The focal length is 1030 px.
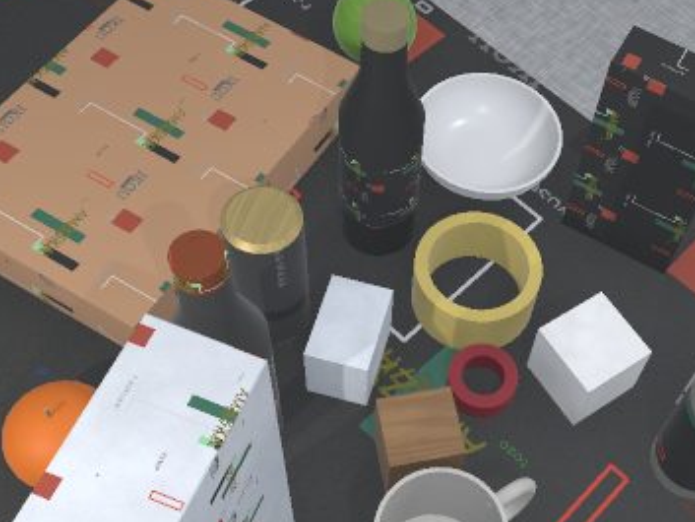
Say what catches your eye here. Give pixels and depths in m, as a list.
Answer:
- box (132, 148): 0.809 m

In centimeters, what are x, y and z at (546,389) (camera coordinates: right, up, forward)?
(14.8, -9.5, 75.4)

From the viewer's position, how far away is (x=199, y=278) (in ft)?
1.773

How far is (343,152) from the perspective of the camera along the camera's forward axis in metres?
0.733

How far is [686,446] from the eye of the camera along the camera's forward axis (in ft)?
2.158

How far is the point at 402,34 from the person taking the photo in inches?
25.08

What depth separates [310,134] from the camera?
832 millimetres

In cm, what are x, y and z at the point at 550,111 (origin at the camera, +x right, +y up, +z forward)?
(16.9, 12.5, 84.8)

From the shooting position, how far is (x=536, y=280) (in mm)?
750

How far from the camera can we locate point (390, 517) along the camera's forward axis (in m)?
0.665

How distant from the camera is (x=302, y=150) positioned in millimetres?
833
